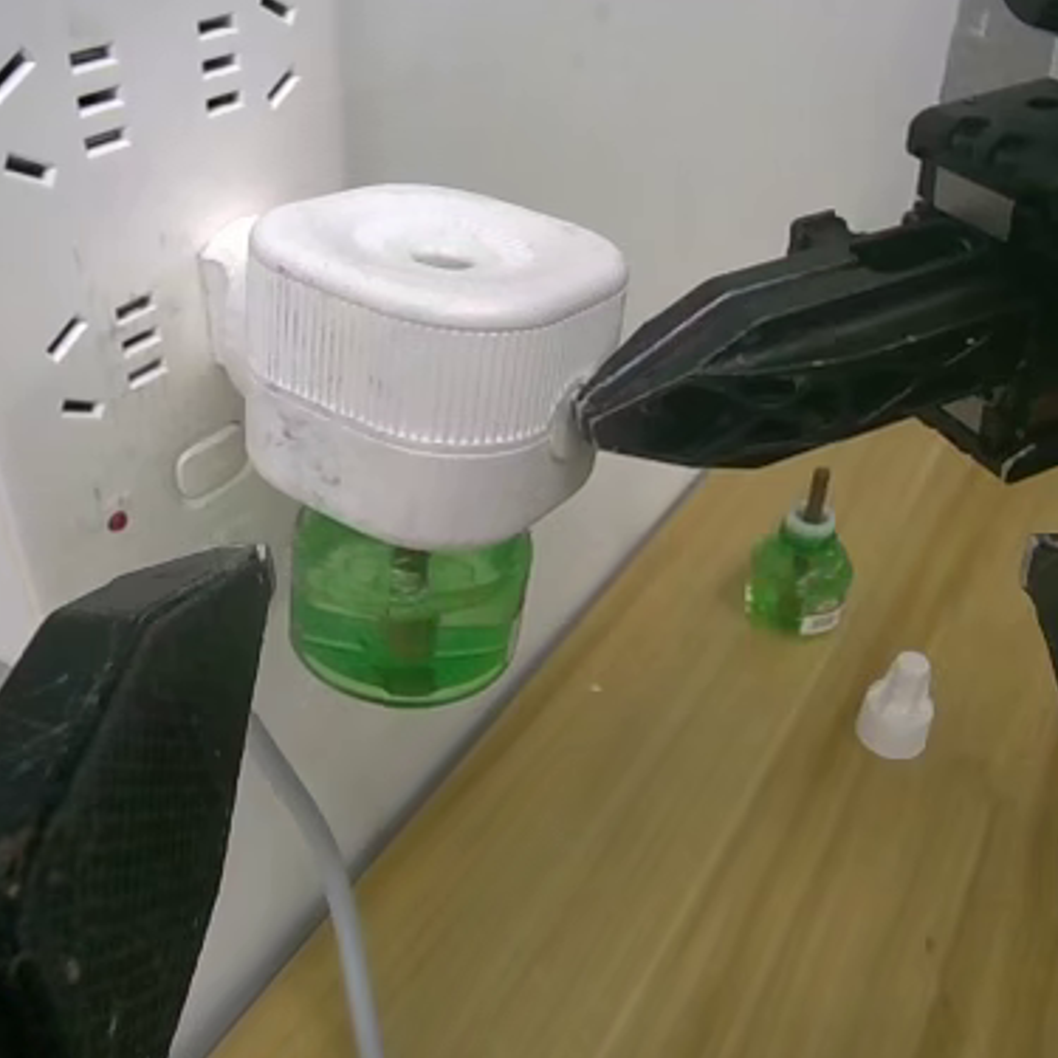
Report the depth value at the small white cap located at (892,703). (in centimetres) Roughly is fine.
about 43 centimetres
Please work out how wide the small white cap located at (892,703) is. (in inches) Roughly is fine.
about 1 inch
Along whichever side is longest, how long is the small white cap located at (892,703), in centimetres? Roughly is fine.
about 4 centimetres
